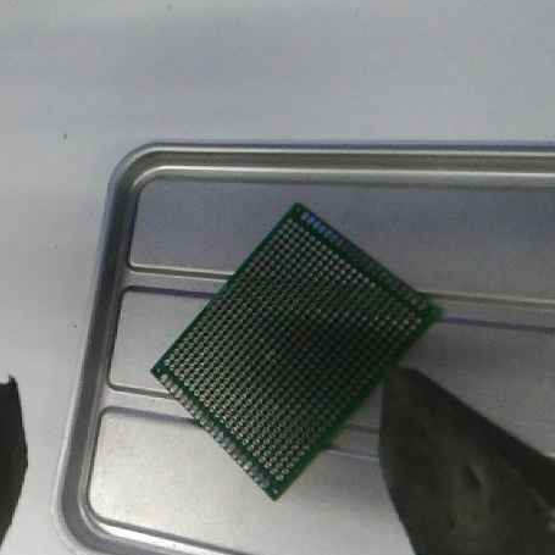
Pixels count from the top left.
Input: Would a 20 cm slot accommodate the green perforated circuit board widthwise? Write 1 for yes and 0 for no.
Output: 1
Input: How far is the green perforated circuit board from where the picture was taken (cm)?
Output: 20.4 cm
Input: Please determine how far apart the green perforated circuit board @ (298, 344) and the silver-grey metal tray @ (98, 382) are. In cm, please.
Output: 7.5 cm
